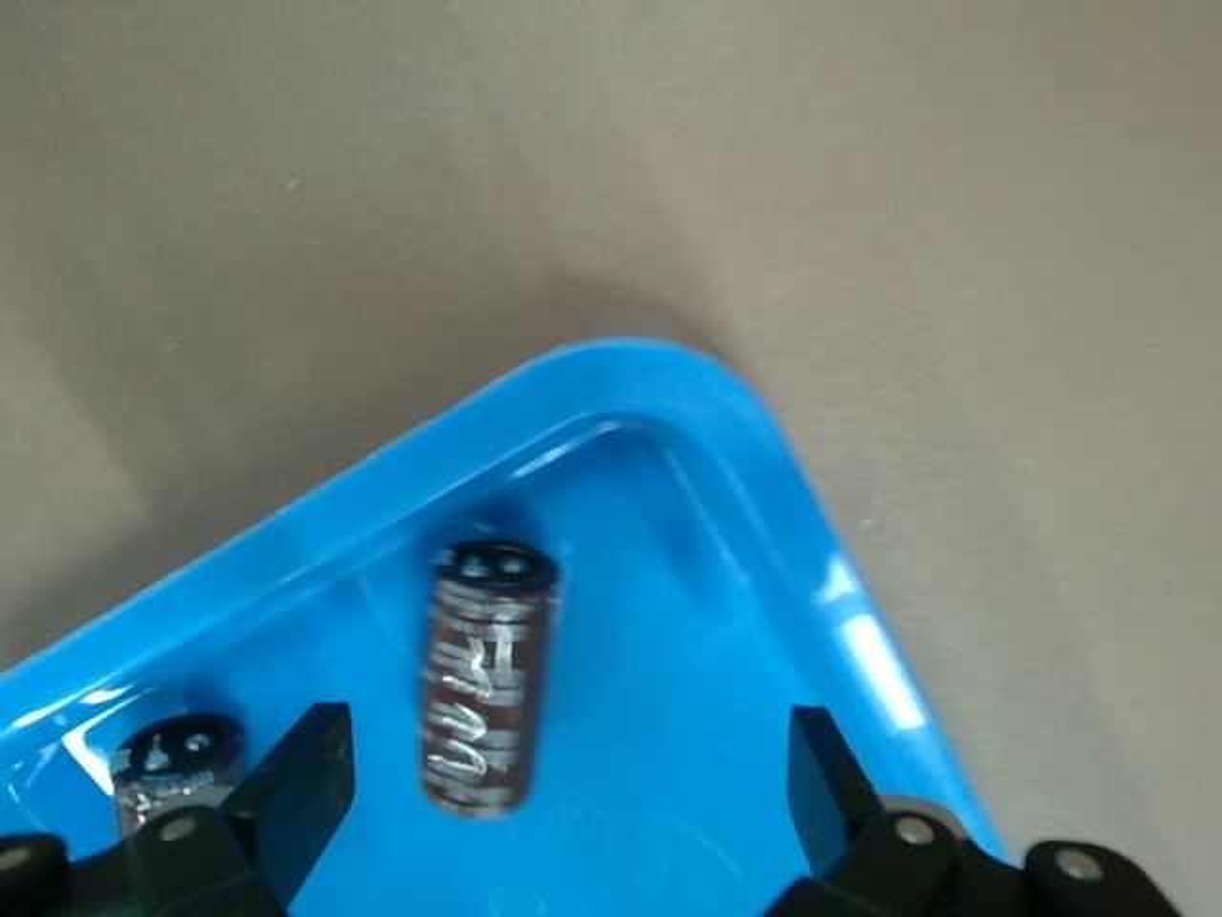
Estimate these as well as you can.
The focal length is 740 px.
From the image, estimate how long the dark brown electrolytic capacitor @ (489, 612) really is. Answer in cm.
6.5
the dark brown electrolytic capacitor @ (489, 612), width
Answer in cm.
2.7
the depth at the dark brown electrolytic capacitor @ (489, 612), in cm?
16.0
